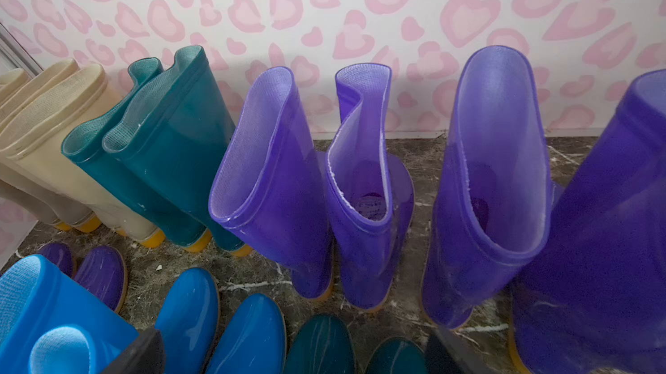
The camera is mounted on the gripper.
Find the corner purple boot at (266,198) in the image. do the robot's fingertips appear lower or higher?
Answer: lower
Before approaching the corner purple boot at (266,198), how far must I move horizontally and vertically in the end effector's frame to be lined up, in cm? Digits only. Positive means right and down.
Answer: -2.1, 3.1
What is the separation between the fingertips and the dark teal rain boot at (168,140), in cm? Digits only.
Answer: 27.8
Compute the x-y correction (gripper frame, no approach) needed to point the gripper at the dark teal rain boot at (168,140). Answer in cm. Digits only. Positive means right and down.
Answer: -13.6, 2.8
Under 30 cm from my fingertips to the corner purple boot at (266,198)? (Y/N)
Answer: Y
